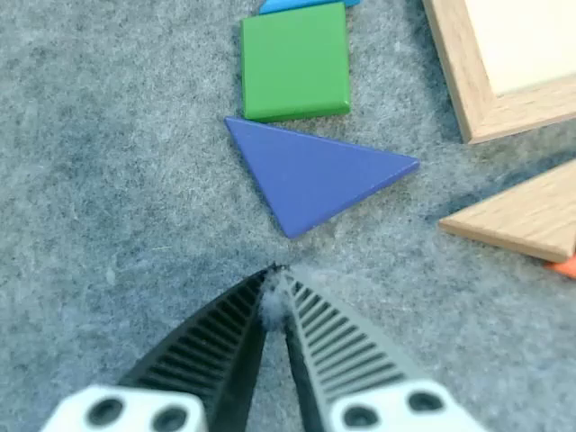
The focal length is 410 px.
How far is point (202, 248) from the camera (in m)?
0.141
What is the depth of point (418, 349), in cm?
12.4
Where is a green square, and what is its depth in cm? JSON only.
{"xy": [294, 49], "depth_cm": 13.1}
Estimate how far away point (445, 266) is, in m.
0.125
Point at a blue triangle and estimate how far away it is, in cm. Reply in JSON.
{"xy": [310, 177], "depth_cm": 12.7}
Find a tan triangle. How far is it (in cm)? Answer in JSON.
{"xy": [528, 220], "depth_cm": 11.1}
